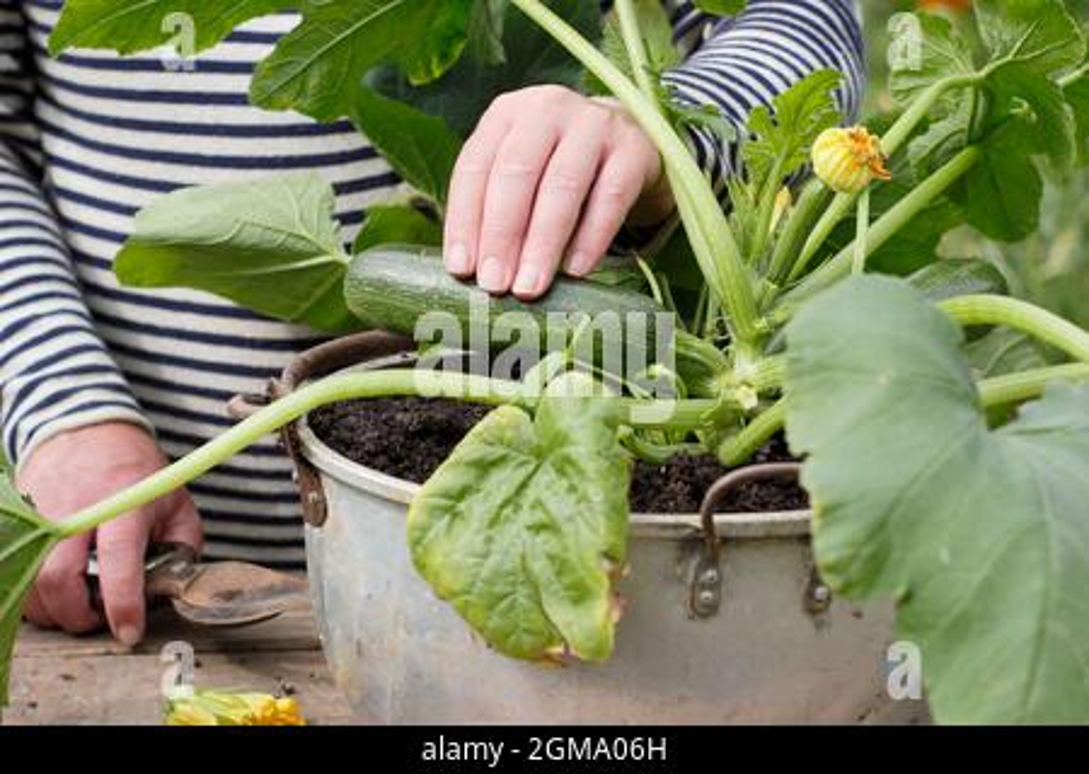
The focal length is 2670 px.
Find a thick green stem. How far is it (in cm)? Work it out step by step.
Position in the image: (340, 395)
Endpoints: (64, 526), (717, 405)
Size in pixels = sqrt((717 - 64)^2 + (526 - 405)^2) = 664 px
Physical size: about 32.8 cm
Depth = focal length * physical size / size in pixels = 2670 * 32.8 / 664 = 131.9 cm
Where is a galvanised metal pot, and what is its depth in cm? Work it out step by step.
Position in the image: (671, 630)
Endpoints: (308, 557), (923, 707)
Size in pixels = sqrt((923 - 308)^2 + (707 - 557)^2) = 633 px
Physical size: about 30.2 cm
Depth = focal length * physical size / size in pixels = 2670 * 30.2 / 633 = 127.4 cm
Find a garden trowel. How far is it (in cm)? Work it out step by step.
Position in the image: (214, 588)
Endpoints: (88, 567), (308, 603)
Size in pixels = sqrt((308 - 88)^2 + (603 - 567)^2) = 223 px
Physical size: about 13.0 cm
Depth = focal length * physical size / size in pixels = 2670 * 13.0 / 223 = 155.7 cm
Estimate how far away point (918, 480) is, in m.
1.118
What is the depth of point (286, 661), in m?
1.531
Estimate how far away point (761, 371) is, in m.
1.314
